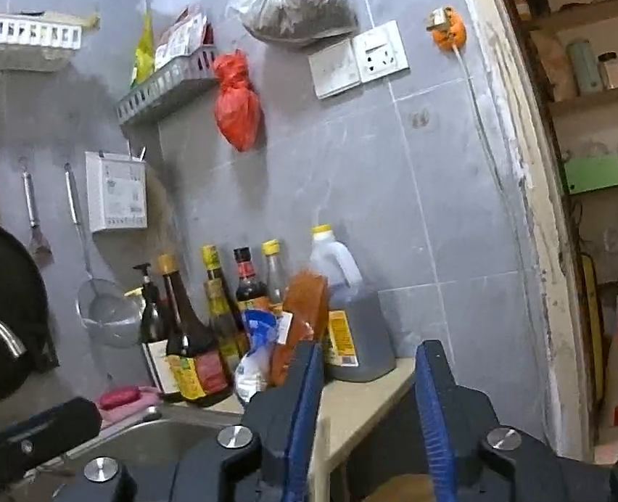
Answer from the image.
**Report the depth value at the spot at (551, 51). Roughly is fine. Reply in plain English.**
The z-distance from the camera to the spot at (551, 51) is 1545 millimetres.

**the spot at (493, 313) vs the spot at (606, 341), which is further away
Reply in plain English.**
Comparing how far the spot at (493, 313) and the spot at (606, 341) are from the camera, the farther is the spot at (606, 341).

**How far is the spot at (140, 445) from me, looking through this camera? Roughly is fine. Reply in plain English.**
Judging by eye, the spot at (140, 445) is 705 millimetres from the camera.

